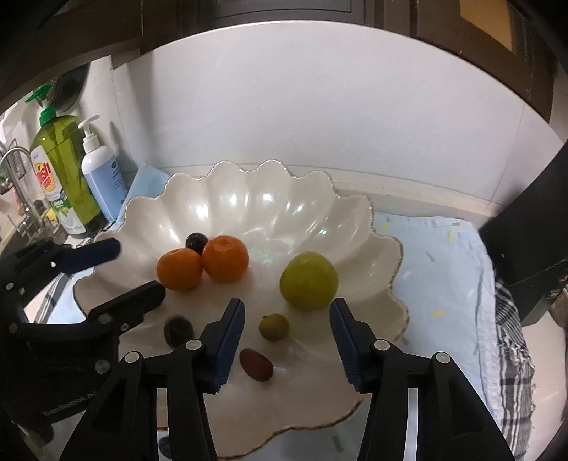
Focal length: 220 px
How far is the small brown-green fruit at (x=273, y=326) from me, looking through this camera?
6.3 in.

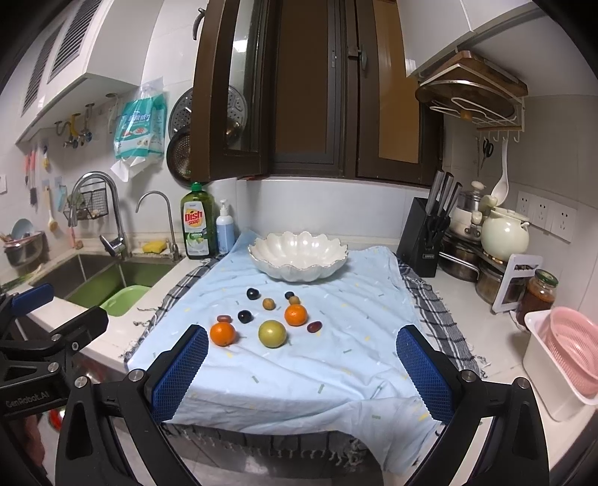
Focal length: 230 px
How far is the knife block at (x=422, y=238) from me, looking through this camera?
24.2 in.

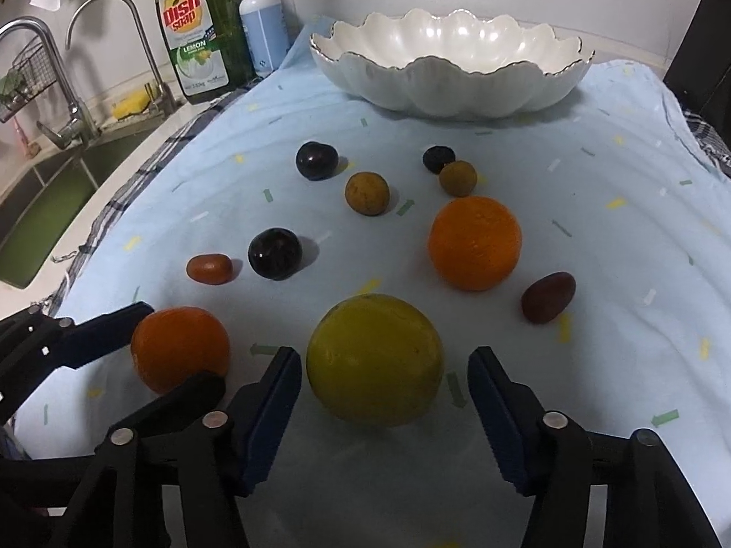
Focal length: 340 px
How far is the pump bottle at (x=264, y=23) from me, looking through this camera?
14.1 in.

